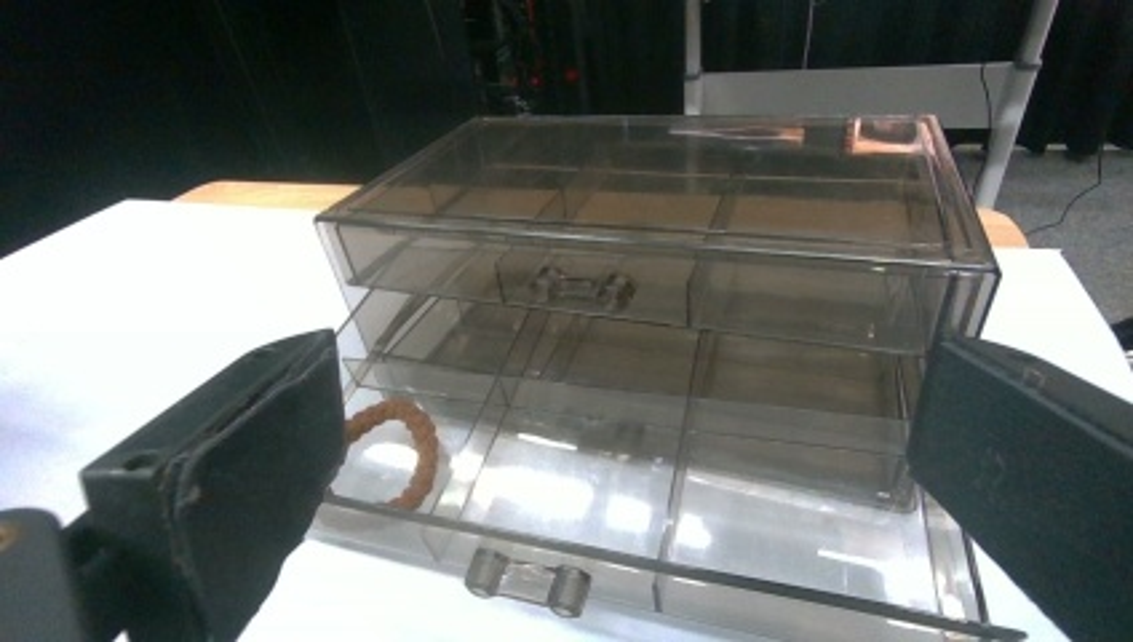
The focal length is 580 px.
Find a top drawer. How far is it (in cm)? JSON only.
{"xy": [757, 247], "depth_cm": 17.4}
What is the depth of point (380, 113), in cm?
145.5
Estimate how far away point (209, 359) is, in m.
0.35
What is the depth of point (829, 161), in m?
0.23
